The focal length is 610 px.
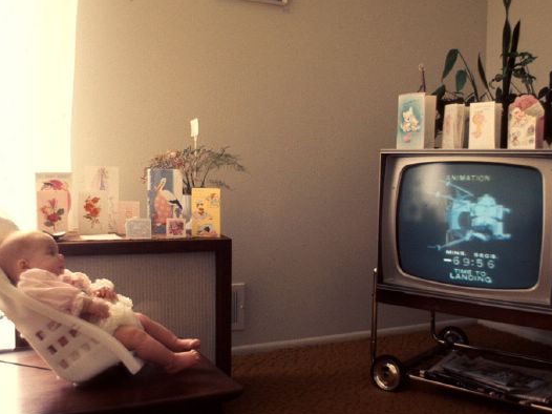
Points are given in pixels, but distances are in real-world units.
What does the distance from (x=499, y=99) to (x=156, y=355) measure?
176 cm

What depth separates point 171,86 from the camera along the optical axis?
2601mm

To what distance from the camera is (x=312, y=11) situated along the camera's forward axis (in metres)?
2.87

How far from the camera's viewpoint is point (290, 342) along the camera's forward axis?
2.94 metres

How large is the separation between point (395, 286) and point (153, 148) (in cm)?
115

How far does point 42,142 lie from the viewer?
7.52 feet

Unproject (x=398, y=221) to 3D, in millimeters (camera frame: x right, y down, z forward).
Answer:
(481, 56, 2380)

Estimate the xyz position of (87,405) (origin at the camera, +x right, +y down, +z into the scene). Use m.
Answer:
(-0.34, 0.36, 1.11)

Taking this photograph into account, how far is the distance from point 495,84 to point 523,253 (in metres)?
1.51

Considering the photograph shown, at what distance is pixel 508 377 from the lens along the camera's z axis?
2.25m

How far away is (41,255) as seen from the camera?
136 centimetres

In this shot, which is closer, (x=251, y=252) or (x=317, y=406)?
(x=317, y=406)

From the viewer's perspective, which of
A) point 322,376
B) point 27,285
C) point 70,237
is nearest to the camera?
point 27,285

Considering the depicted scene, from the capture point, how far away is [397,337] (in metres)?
3.14

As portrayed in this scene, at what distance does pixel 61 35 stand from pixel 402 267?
159 centimetres

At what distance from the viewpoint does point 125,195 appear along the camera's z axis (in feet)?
8.38

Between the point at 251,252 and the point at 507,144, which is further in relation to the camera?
the point at 251,252

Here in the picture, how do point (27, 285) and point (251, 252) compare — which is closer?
point (27, 285)

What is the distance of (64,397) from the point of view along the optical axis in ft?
3.78

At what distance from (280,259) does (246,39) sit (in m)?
1.03

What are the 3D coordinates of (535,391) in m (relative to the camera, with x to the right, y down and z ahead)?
(0.91, 0.65, 2.13)

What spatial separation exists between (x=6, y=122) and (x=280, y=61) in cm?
123

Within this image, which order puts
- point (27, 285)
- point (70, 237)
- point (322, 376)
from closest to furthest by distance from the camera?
1. point (27, 285)
2. point (70, 237)
3. point (322, 376)
